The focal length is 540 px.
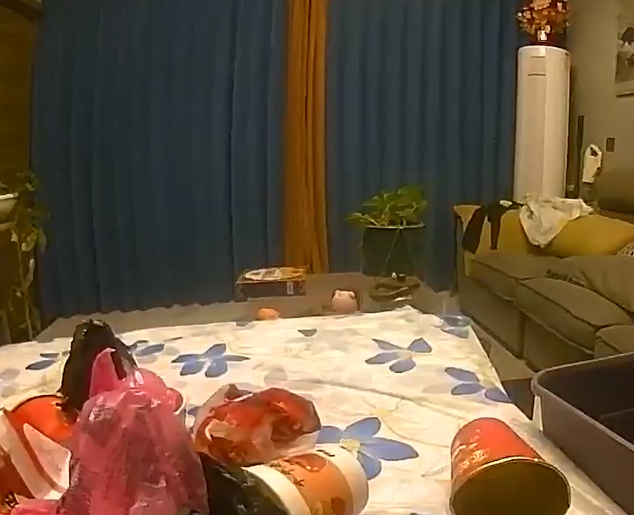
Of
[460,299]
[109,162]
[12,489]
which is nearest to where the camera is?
[12,489]

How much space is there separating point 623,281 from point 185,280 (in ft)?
8.709

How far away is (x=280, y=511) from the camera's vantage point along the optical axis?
0.263 m

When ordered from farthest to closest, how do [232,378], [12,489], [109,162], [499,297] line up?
[109,162] → [499,297] → [232,378] → [12,489]

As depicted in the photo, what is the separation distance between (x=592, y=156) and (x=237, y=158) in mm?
2299

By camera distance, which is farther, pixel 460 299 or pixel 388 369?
pixel 460 299

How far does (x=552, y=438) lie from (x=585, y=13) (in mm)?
3712

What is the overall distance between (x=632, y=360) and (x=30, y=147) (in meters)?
3.760

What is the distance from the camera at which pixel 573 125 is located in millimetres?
3449

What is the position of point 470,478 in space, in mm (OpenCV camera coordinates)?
(90, 132, 294)

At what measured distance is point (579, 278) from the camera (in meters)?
2.030

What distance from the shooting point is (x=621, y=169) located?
2.738m

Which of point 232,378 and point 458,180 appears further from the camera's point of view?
point 458,180

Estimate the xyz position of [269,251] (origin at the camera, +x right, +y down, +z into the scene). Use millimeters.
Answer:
(-315, -45, 3543)

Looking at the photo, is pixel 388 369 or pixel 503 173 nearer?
pixel 388 369

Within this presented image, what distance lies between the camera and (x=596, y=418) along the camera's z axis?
0.462 metres

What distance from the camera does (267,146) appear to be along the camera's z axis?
345.5 centimetres

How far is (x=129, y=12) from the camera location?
10.614 feet

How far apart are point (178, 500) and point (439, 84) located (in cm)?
359.5

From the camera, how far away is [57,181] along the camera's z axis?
3.343m

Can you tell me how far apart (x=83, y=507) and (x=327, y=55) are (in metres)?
3.509

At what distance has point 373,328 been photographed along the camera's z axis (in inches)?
29.87

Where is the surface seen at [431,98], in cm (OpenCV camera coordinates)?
(71.9, -109.4, 348.2)
